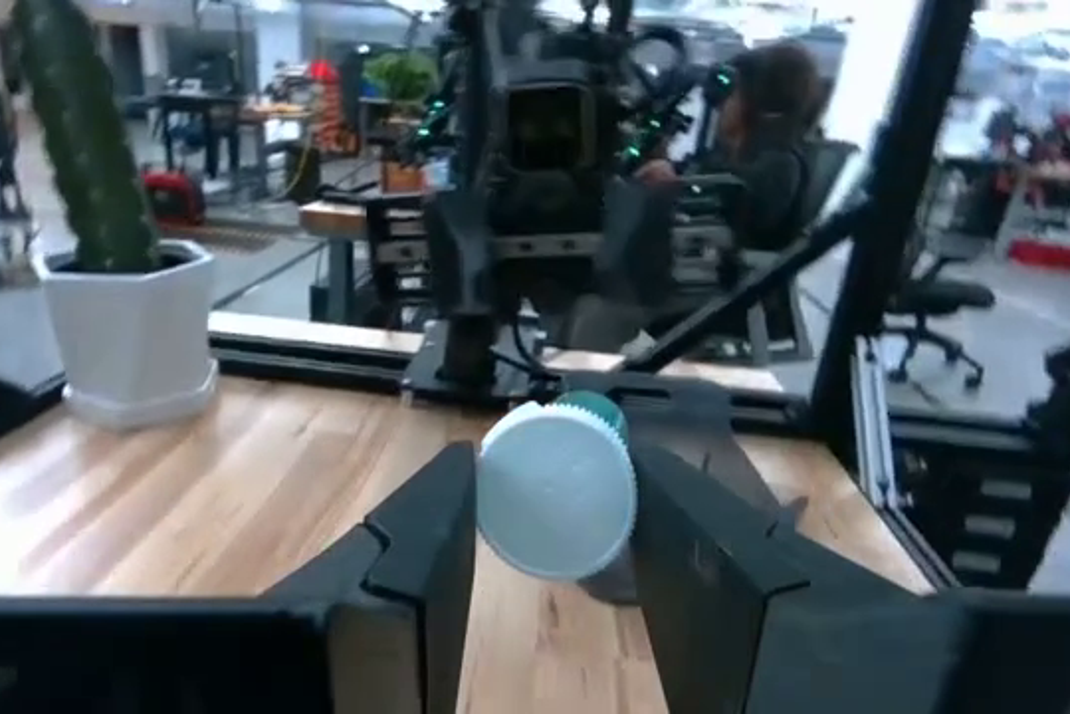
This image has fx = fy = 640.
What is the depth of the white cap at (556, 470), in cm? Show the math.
True span ≈ 2.6 cm
Opposite edges: (551, 577), (560, 405)
Span in the image = sqrt((560 - 551)^2 + (577 - 405)^2) = 172 px
Depth = focal length * true span / span in the image = 640 * 2.6 / 172 = 9.7 cm
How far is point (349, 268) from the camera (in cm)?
178.7
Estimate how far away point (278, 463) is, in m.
0.538
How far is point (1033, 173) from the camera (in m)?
4.548
